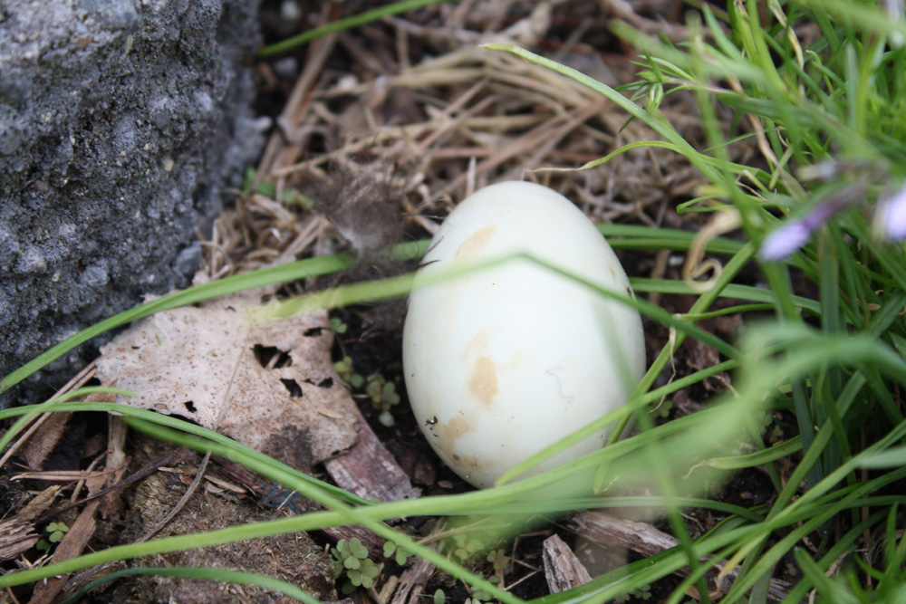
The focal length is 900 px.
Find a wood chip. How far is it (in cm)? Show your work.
Pixel: (371, 470)
Opposite edges: (346, 452), (413, 498)
Size in pixels = √((413 - 346)² + (498 - 452)²) = 81 px
True size ≈ 1.6 cm
Distance from the camera = focal length · true size / size in pixels = 900 · 1.6 / 81 = 17.8 cm
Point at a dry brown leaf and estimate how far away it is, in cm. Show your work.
Pixel: (237, 378)
Opposite edges: (112, 340), (355, 413)
Size in pixels = √((355 - 112)² + (413 - 340)²) = 254 px
True size ≈ 5.0 cm
Distance from the camera = focal length · true size / size in pixels = 900 · 5.0 / 254 = 17.7 cm
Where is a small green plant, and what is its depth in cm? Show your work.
Pixel: (382, 397)
Opposite edges: (375, 373), (390, 426)
Size in pixels = √((390 - 375)² + (426 - 373)²) = 55 px
True size ≈ 1.2 cm
Distance from the camera = focal length · true size / size in pixels = 900 · 1.2 / 55 = 19.6 cm
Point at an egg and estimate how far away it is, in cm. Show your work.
Pixel: (517, 334)
Opposite edges: (493, 484), (539, 185)
Size in pixels = √((539 - 493)² + (484 - 185)²) = 303 px
True size ≈ 5.4 cm
Distance from the camera = focal length · true size / size in pixels = 900 · 5.4 / 303 = 16.0 cm
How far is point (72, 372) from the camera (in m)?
0.177
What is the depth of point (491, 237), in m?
0.166
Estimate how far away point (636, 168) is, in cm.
21.9
